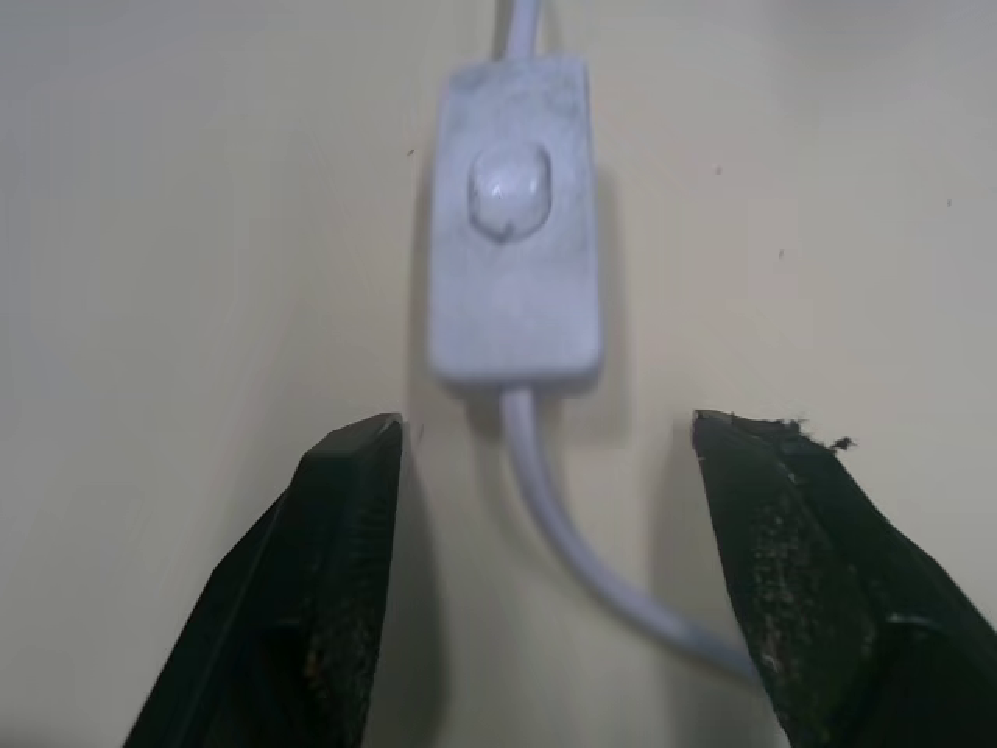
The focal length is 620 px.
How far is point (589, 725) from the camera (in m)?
0.09
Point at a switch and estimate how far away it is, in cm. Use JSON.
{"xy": [514, 226], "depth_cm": 9.2}
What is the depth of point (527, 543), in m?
0.10
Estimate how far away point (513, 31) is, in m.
0.12
